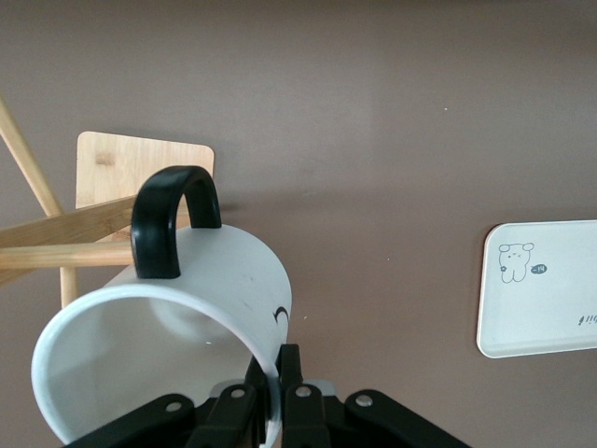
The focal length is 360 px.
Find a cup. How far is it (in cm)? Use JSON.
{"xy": [147, 336], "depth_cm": 19.3}
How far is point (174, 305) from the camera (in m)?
0.213
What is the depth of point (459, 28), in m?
0.480
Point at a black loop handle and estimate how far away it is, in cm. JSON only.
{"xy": [162, 190], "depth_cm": 12.9}
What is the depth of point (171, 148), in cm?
44.7
